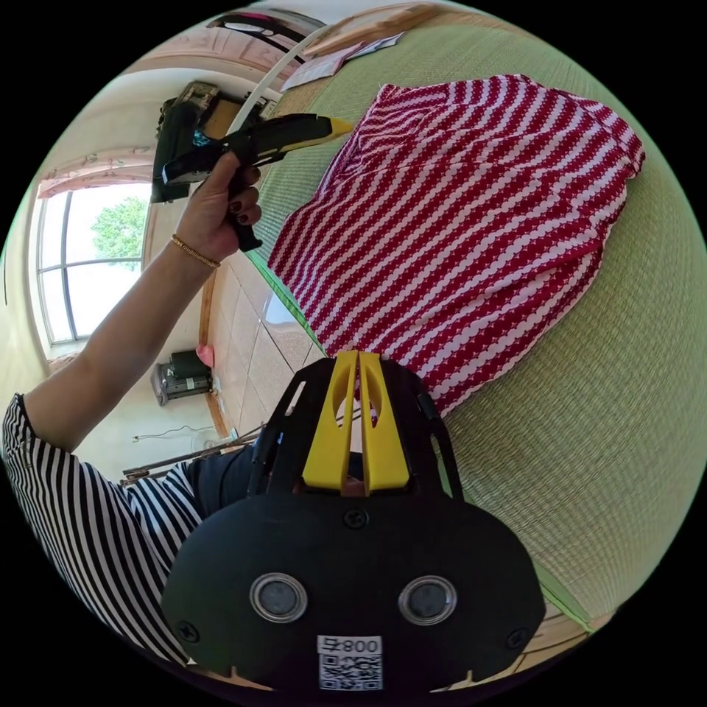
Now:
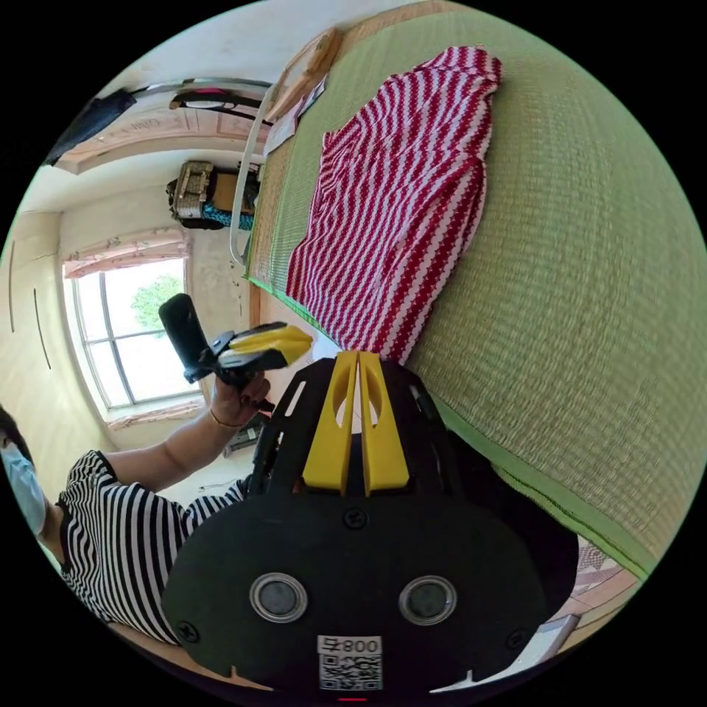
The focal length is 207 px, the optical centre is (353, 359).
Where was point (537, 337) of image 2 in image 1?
[580, 440]
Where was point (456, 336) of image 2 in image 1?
[509, 409]
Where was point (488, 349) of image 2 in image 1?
[536, 435]
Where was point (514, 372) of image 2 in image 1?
[549, 463]
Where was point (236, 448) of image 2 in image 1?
[173, 397]
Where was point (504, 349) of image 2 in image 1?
[550, 440]
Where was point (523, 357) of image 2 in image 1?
[562, 453]
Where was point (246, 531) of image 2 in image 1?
on the gripper
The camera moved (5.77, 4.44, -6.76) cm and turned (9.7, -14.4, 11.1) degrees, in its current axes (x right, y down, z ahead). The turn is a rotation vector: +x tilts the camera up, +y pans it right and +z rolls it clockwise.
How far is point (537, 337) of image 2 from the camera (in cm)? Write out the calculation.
Same point in image 1: (580, 440)
Lens distortion: too large to triangulate
Depth by eye ≈ 9.9 cm
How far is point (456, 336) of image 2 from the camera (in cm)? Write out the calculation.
Same point in image 1: (509, 409)
Lens distortion: too large to triangulate
Depth by eye ≈ 14.7 cm
